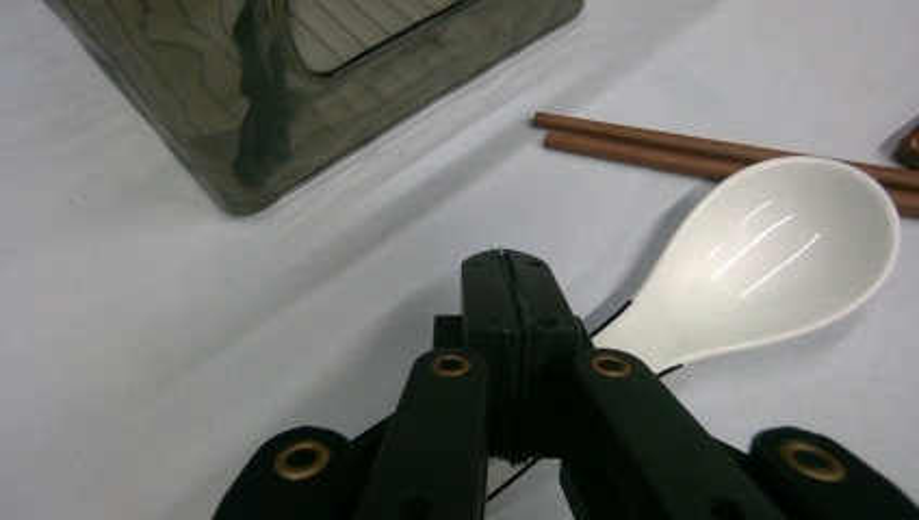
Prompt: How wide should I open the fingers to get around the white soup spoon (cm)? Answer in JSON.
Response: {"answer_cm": 4.3}

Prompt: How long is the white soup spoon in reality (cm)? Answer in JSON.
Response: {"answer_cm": 6.4}

